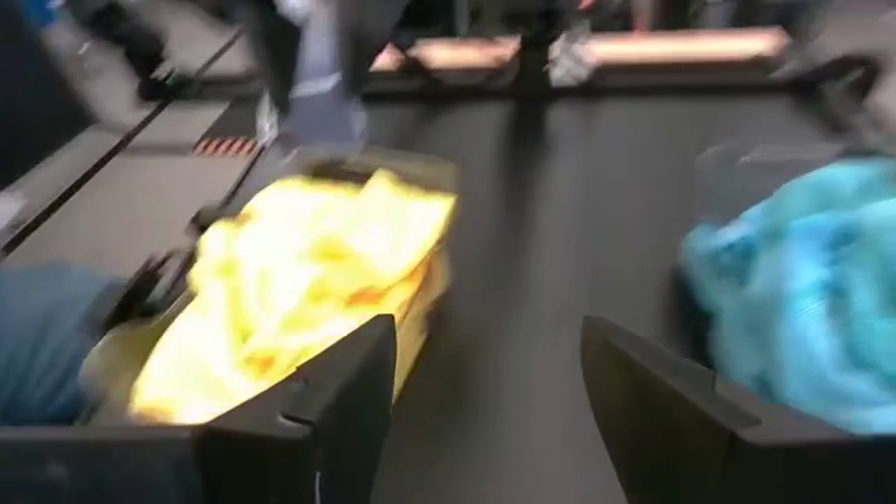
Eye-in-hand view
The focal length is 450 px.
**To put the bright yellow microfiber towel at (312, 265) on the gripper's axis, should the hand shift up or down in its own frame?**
Down.

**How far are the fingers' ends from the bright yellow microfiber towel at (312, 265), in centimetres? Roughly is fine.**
20 centimetres.

